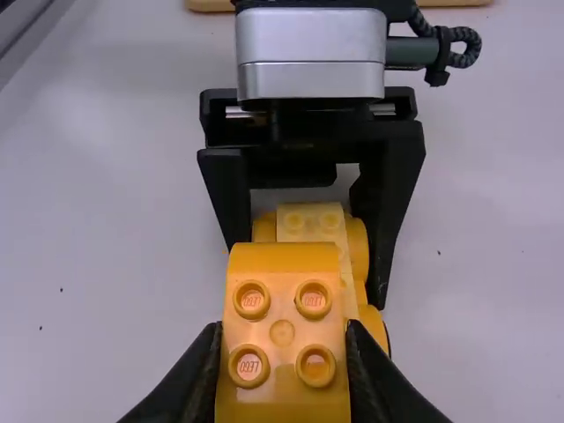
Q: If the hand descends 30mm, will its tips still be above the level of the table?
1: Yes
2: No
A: 1
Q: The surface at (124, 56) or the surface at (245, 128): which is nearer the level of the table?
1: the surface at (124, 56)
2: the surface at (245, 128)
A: 1
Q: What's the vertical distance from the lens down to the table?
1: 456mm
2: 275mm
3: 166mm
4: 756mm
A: 3
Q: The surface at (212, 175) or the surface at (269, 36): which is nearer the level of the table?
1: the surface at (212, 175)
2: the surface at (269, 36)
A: 1
